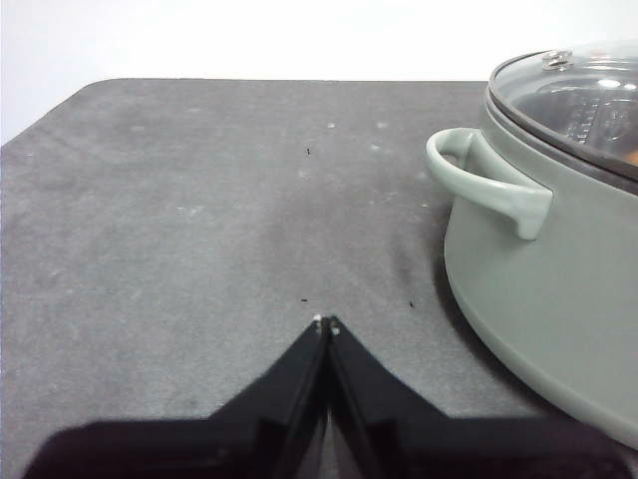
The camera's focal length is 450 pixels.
Input: Can you measure point (242, 248) to point (546, 224) in centimeters? A rough figure will do. Reply in plain English.
Output: Around 23 centimeters, point to point.
Input: Estimate the camera's range to point (546, 224). Use centimeters. A rough figure will do. Reply in plain English.
Output: That's 20 centimeters.
Input: What distance is point (242, 334) from the camera at in centimeters? A rough figure will do. Reply in plain English.
Output: It's roughly 28 centimeters from the lens.
Input: Depth-wise, point (263, 113) or point (42, 414): which comes first? Reply in plain English.
Output: The nearer one is point (42, 414).
Input: Out of point (242, 248) and point (611, 38), which is closer in? Reply in plain English.
Output: Pretty sure it's point (242, 248).
